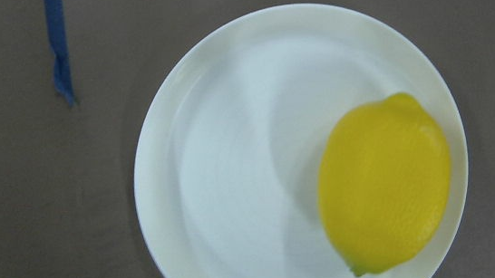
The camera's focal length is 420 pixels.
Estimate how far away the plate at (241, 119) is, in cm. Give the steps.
True span ~ 18.3 cm
Edges: (136, 154), (466, 154)
Apparent span = 466 - 136 = 330 px
Distance from the camera = focal length * true span / apparent span = 420 * 18.3 / 330 = 23.3 cm
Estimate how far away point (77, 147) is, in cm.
24.1
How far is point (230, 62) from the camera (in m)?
0.237
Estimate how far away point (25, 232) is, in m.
0.239
